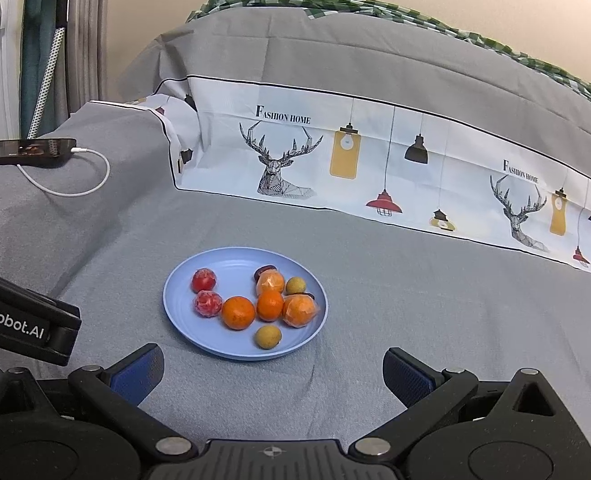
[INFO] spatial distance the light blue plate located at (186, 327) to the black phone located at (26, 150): 34 centimeters.
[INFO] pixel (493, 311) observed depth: 47 centimeters.
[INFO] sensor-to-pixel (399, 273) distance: 53 centimeters.
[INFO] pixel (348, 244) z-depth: 58 centimeters.
